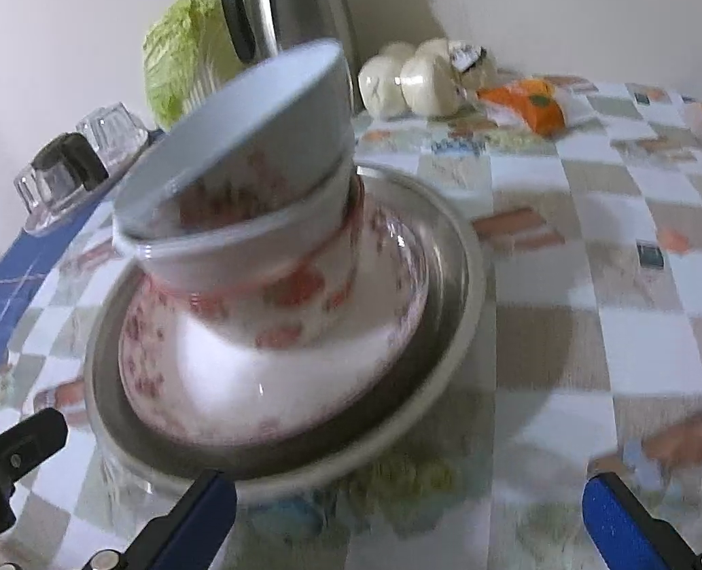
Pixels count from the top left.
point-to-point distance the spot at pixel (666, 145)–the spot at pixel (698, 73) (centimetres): 23.6
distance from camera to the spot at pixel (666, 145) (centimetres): 34.3
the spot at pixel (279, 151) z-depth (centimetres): 12.7
